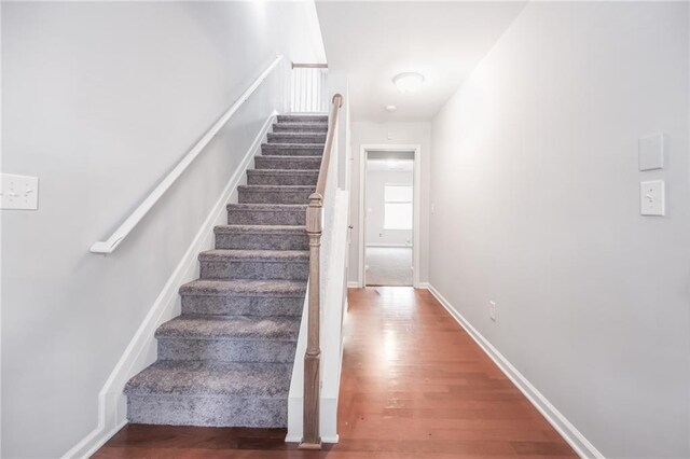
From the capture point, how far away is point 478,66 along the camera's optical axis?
2627 mm

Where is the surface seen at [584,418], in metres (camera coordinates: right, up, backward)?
(1.14, -0.90, -1.38)

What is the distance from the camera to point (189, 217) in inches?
81.2

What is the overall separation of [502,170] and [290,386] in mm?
2060

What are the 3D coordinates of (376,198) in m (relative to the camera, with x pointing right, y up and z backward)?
(1.14, 1.10, -10.45)

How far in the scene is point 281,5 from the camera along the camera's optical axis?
4.04 meters

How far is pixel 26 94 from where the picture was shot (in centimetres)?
104

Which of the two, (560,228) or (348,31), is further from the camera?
(348,31)

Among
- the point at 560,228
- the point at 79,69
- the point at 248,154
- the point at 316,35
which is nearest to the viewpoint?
the point at 79,69

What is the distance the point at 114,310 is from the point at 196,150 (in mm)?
1057

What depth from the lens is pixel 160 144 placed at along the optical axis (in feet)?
5.59

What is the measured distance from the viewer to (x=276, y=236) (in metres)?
2.31

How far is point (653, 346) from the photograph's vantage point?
1075 millimetres

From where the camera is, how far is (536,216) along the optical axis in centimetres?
178

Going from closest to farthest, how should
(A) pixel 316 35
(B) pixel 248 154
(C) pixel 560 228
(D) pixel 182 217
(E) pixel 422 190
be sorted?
(C) pixel 560 228 < (D) pixel 182 217 < (B) pixel 248 154 < (E) pixel 422 190 < (A) pixel 316 35

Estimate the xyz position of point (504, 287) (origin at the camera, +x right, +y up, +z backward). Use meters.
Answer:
(1.19, -0.43, -2.17)

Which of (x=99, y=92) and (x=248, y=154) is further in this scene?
(x=248, y=154)

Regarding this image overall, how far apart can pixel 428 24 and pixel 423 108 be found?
181 cm

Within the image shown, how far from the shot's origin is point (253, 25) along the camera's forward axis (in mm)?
3078

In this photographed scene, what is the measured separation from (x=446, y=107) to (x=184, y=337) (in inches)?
142

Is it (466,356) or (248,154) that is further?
(248,154)

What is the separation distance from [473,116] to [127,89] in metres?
2.69

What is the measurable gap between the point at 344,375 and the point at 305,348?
66 cm
